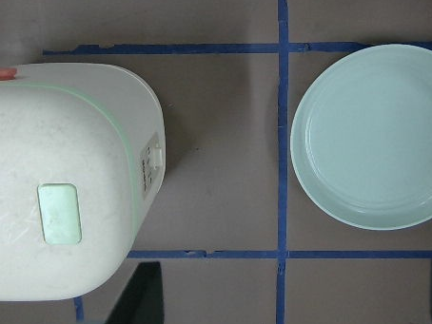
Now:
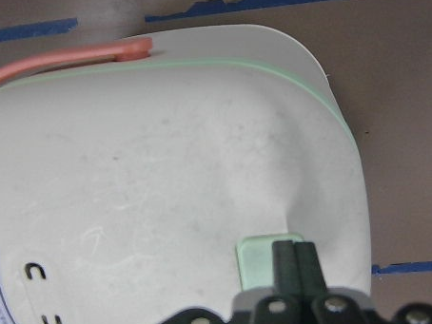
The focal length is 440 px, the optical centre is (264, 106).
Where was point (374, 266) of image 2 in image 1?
[202, 251]
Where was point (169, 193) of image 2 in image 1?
[1, 154]
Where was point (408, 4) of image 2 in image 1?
[225, 62]
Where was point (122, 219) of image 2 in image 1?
out of view
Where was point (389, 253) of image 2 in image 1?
[213, 242]
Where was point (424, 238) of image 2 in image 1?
[238, 231]
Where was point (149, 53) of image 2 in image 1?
[14, 77]
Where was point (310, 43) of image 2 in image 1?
[158, 81]
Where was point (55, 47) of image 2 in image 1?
out of view
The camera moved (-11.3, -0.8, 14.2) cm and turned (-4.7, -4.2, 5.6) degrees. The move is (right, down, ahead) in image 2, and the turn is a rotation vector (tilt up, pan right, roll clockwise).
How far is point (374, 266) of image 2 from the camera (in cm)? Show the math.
Same point in image 1: (202, 251)
Lens distortion: small
Corrected for the turn = (202, 251) rotated by (4.7, 4.2, -5.6) degrees = (248, 215)
Parallax in x = 248 - 374 = -126 px
Pixels from centre = 248 - 264 = -16 px
Depth = (focal length × move right - pixels from centre × move ahead) / parallax = (440 × (-11.3) - (-16) × 14.2) / (-126) = (-4972 - (-227.2)) / (-126) = -4744.8 / (-126) = 37.7 cm
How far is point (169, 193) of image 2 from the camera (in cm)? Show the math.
Same point in image 1: (1, 154)
Lens distortion: small
Corrected for the turn = (1, 154) rotated by (4.7, 4.2, -5.6) degrees = (49, 139)
Parallax in x = 49 - 169 = -120 px
Pixels from centre = 49 - 264 = -215 px
Depth = (focal length × move right - pixels from centre × move ahead) / parallax = (440 × (-11.3) - (-215) × 14.2) / (-120) = (-4972 - (-3053)) / (-120) = -1919 / (-120) = 16.0 cm
